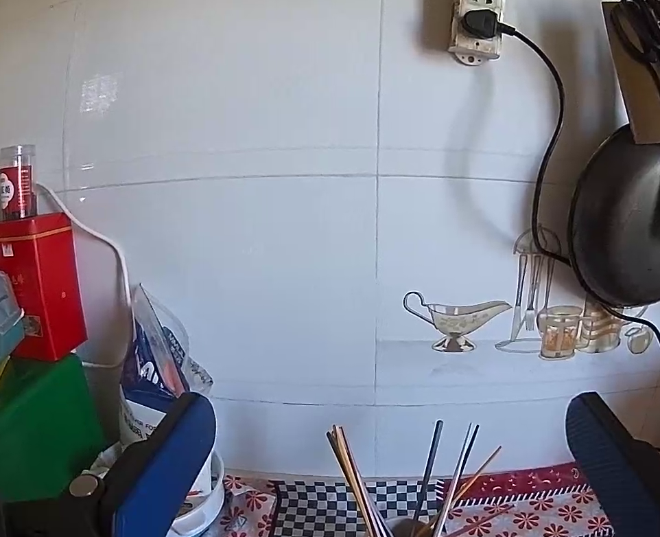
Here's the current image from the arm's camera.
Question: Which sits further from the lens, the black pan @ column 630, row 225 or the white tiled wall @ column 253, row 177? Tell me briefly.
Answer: My answer is the white tiled wall.

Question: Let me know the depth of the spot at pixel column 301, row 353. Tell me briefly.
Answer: The spot at pixel column 301, row 353 sits about 0.529 m away.

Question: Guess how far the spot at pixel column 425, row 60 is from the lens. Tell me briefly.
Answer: Roughly 0.430 m from the viewpoint.

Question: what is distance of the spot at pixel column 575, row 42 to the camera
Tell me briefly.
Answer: I'd estimate 0.399 m.

